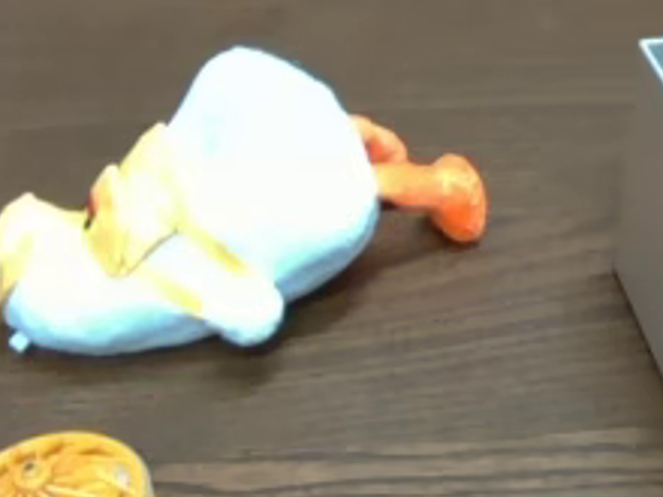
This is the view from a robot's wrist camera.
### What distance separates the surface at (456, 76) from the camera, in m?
~0.491 meters

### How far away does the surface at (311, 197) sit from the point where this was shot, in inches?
~12.8 inches

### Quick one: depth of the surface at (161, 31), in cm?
~55.5 centimeters

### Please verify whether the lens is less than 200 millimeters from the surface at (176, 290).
no

